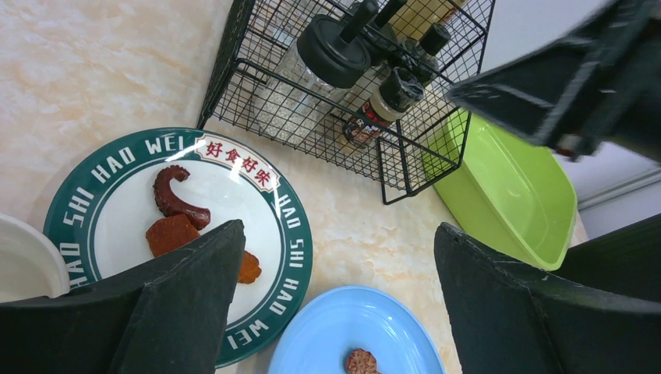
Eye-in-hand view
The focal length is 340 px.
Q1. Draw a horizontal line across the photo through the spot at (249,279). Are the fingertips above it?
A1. Yes.

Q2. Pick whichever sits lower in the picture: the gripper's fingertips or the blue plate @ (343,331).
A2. In the picture, the blue plate @ (343,331) appears lower than the gripper's fingertips.

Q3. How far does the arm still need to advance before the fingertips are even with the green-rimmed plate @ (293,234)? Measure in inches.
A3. Along where the gripper points, the separation between its tips and the green-rimmed plate @ (293,234) is 3.7 in.

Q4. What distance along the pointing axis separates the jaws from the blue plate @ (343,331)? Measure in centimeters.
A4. The axial distance from the jaws to the blue plate @ (343,331) is 1.9 cm.

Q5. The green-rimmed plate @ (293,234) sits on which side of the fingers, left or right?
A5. Aligning the TCP with the green-rimmed plate @ (293,234) requires a shift to the left.

